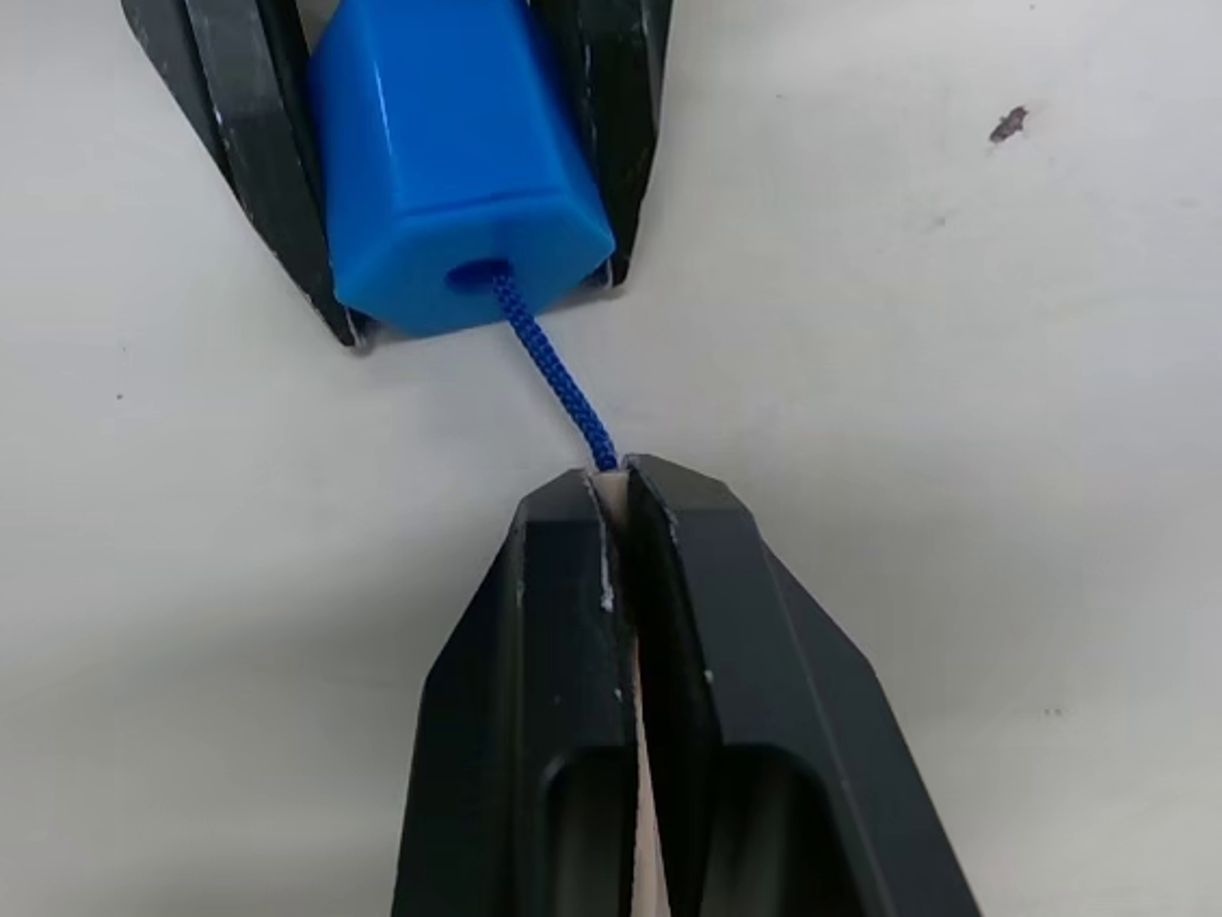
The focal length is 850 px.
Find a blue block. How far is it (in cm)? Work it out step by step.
Location: (455, 169)
Edges: (323, 173), (571, 129)
Apparent size = √((571 - 323)² + (173 - 129)²) = 252 px
Actual size ≈ 2.7 cm
Depth = focal length × actual size / apparent size = 850 × 2.7 / 252 = 9.1 cm
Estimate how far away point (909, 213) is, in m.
0.111
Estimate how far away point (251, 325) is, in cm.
10.5
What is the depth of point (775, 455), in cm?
10.4
